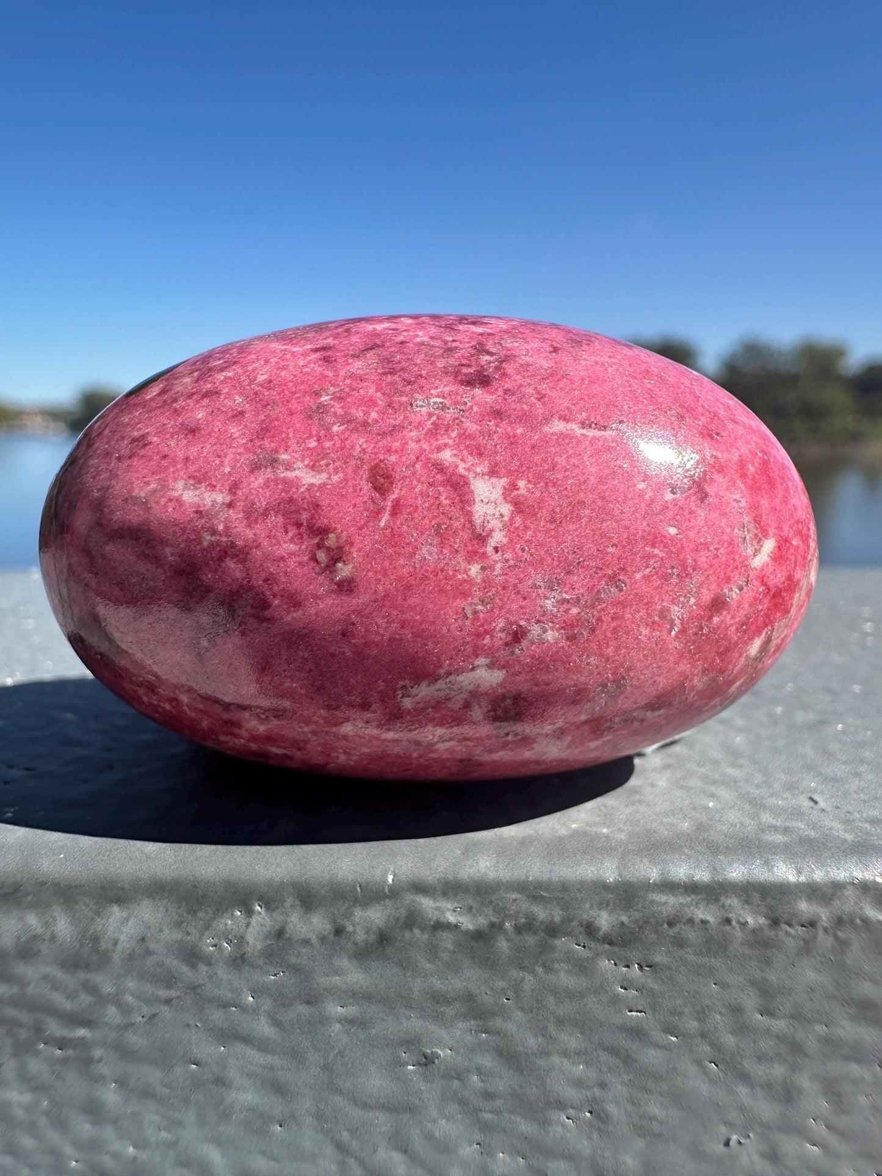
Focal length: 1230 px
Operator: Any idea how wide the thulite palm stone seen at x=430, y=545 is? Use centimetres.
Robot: 3.8cm or so.
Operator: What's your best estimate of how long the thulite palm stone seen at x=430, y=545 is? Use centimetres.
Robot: 6.4cm, roughly.
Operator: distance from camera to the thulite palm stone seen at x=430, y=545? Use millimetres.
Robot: 98mm, roughly.
